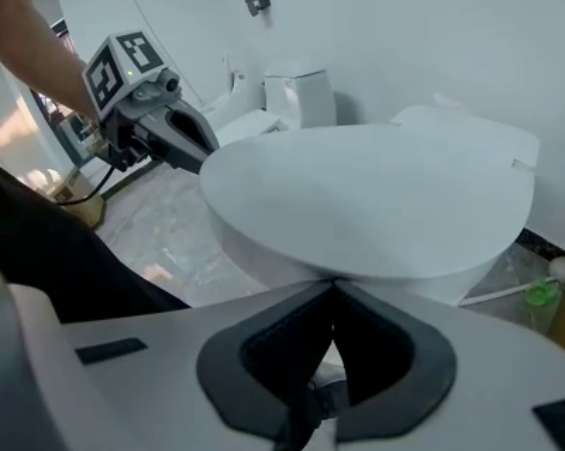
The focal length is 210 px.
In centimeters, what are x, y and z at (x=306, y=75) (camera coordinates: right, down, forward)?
(7.3, -60.2, 72.3)

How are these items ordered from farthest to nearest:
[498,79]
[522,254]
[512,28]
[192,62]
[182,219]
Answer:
[192,62] → [182,219] → [522,254] → [498,79] → [512,28]

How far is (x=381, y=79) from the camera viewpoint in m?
0.682

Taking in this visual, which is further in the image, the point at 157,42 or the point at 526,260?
the point at 157,42

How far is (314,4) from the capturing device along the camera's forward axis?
0.677m

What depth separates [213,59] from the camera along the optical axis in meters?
1.891

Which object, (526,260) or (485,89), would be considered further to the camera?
(526,260)

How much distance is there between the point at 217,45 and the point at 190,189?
160.1cm

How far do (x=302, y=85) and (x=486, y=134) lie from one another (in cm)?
69.7

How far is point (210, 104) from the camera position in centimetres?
181.5

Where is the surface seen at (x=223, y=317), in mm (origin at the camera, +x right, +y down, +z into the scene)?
(-22, 34, 80)

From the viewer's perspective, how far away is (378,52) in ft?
1.971

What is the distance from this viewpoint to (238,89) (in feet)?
4.871

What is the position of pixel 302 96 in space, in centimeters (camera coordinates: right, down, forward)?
(6.3, -52.7, 77.2)

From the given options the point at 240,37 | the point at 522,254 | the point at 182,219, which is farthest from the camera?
the point at 240,37

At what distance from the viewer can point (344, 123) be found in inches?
44.10

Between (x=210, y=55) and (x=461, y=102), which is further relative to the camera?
(x=210, y=55)

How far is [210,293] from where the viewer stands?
3.249 feet

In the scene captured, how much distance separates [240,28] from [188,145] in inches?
85.03

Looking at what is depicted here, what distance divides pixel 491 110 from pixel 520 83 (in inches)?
5.11

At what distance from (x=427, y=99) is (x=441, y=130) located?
1.004 ft

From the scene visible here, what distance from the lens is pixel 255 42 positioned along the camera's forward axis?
4.683 feet

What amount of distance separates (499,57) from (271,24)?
1426 mm
